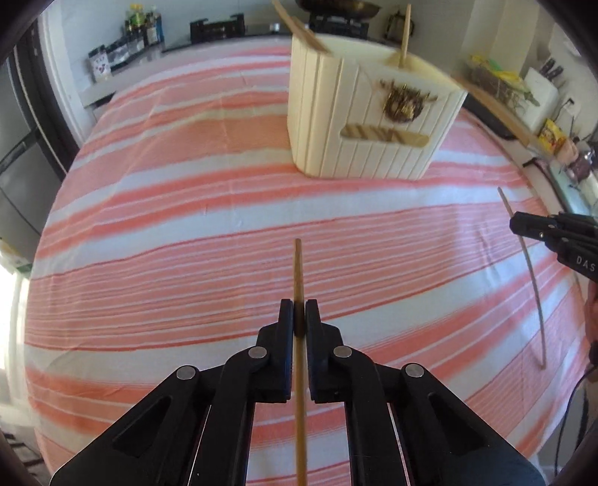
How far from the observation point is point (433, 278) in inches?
7.04

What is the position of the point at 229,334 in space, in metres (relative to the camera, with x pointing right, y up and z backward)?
(-0.047, -0.062, -0.145)

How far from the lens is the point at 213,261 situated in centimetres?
17.2

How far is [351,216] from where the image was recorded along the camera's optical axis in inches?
8.07

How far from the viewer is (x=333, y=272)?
0.578ft

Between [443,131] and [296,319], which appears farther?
[443,131]

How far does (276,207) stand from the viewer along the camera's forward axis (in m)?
0.202

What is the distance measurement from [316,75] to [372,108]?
2.04 inches

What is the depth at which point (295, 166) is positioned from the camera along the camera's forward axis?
233 millimetres

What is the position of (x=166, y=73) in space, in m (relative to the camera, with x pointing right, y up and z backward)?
(-0.309, 0.400, -0.369)

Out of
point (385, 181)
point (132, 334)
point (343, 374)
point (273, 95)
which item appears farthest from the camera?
point (273, 95)

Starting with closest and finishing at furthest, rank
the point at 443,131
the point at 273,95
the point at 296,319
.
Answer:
the point at 296,319 → the point at 443,131 → the point at 273,95

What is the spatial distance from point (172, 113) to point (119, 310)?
30.0cm

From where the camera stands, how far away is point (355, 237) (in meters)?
0.193

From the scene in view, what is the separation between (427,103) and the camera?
15.1 centimetres

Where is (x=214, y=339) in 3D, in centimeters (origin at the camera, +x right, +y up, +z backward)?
(-5.8, -6.6, -14.3)

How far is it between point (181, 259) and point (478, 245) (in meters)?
0.298

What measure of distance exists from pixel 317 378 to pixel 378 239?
150 millimetres

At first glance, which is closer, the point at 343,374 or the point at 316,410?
the point at 343,374

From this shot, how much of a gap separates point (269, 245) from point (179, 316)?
0.293 feet

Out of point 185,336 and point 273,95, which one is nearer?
point 185,336

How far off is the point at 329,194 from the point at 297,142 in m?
0.059

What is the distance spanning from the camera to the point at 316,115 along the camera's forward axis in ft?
0.556
